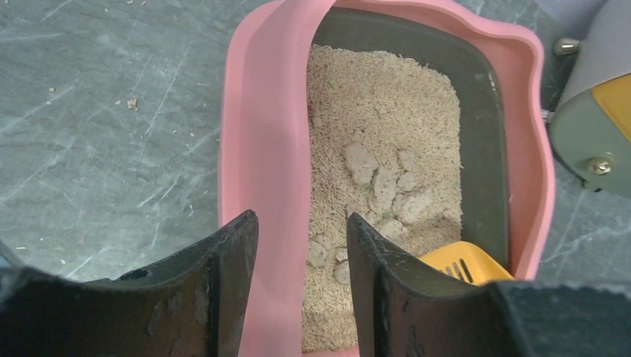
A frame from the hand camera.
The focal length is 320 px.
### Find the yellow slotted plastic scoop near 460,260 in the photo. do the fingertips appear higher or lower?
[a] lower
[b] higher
[b]

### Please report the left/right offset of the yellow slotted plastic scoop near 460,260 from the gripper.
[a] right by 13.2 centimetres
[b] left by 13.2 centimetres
[a]

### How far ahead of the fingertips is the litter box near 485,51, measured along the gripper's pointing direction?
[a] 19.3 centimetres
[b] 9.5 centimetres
[a]

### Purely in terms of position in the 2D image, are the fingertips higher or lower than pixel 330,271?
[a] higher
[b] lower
[a]

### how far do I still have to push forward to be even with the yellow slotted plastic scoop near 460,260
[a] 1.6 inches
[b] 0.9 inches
[a]

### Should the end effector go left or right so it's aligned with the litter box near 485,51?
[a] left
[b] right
[b]

